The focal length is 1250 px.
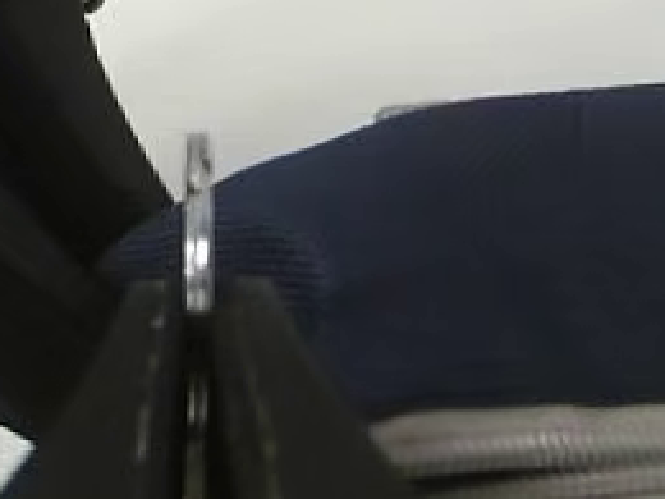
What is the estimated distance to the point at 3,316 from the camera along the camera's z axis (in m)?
0.195

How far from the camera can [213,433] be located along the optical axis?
0.322 ft

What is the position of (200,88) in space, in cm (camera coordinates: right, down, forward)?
(-6.0, -7.4, 57.4)

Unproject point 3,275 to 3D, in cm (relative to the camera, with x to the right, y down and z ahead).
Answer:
(-5.1, 0.4, 19.4)

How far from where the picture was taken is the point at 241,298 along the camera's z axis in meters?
0.111

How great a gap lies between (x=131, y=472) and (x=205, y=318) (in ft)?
0.078

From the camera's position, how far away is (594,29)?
55.4 cm

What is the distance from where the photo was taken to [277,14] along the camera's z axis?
602mm

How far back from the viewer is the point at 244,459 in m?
0.087

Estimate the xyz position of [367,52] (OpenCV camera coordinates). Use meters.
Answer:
(0.016, -0.090, 0.570)

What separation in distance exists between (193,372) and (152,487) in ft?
0.060

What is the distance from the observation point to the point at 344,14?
59.4 cm

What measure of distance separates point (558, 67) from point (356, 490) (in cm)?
47.6

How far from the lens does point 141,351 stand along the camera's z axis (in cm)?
10.0

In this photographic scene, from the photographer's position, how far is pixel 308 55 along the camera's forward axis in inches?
22.74
